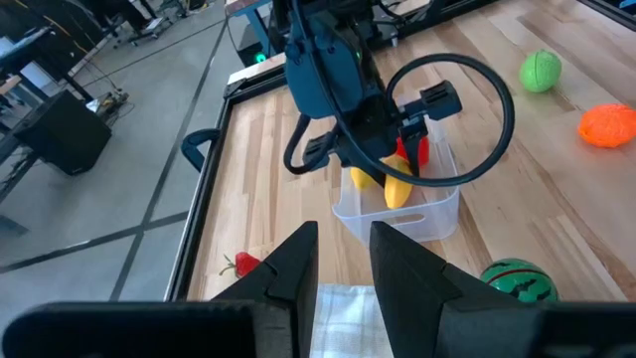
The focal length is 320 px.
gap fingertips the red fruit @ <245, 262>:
379 mm.
